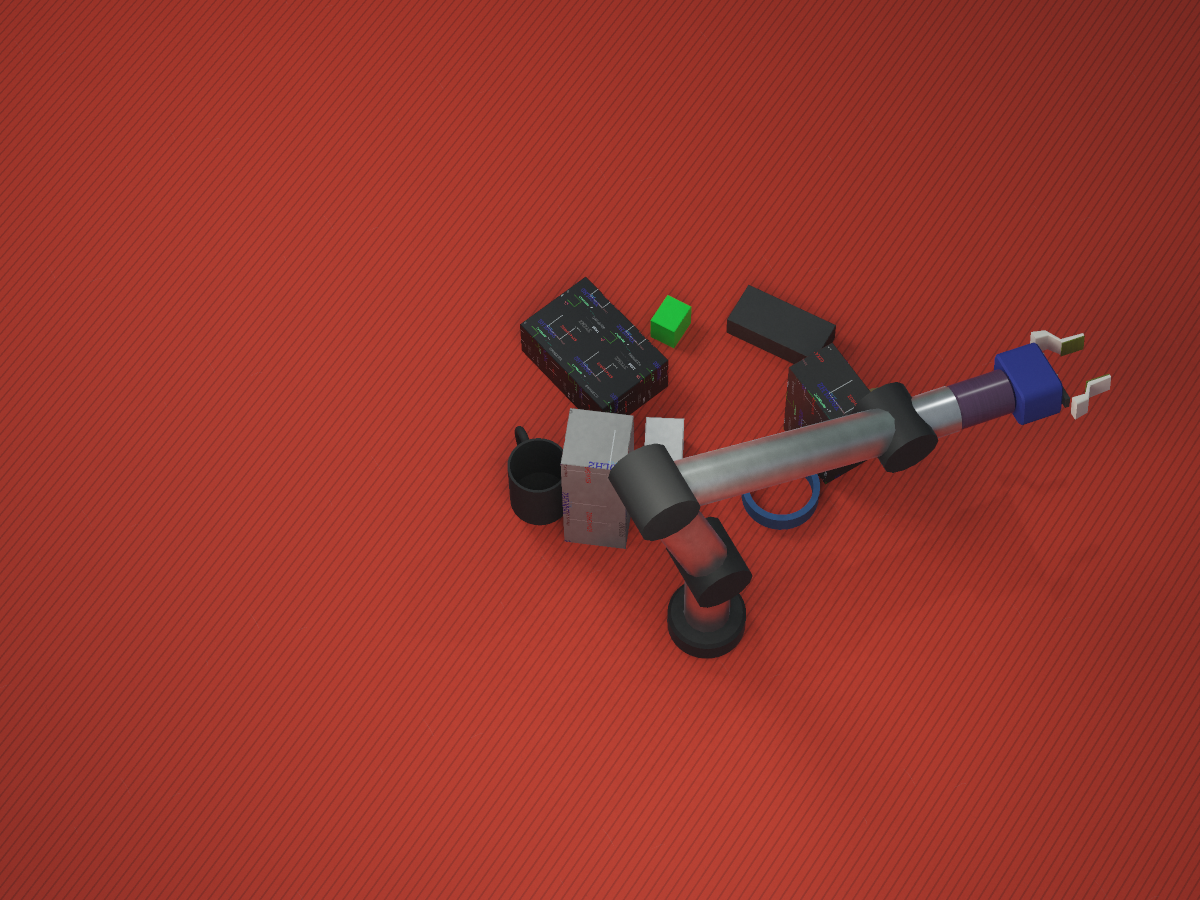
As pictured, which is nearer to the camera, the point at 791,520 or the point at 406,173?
the point at 791,520

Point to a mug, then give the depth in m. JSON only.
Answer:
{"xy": [535, 479], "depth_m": 3.551}

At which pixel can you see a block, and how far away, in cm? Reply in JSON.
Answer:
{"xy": [670, 321], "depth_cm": 360.7}

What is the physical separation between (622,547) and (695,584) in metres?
0.235

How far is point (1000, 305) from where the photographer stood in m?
3.660

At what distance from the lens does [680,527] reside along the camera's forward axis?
310.9 centimetres

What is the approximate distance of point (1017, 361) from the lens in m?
3.352

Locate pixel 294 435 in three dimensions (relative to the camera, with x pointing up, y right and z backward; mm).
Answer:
(17, -365, -3587)

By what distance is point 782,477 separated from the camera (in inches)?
125.73

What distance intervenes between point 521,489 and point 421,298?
0.341 metres

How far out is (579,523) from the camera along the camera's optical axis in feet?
11.378

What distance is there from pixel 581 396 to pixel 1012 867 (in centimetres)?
74.9

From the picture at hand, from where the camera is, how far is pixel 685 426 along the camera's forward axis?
358.6cm

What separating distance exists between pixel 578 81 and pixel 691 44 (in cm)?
15.5

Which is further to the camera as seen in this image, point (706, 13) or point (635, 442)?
point (706, 13)

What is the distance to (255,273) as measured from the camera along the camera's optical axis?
12.117ft

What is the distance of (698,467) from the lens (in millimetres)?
3113

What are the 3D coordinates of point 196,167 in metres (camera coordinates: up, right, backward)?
(0.354, -0.506, -3.767)
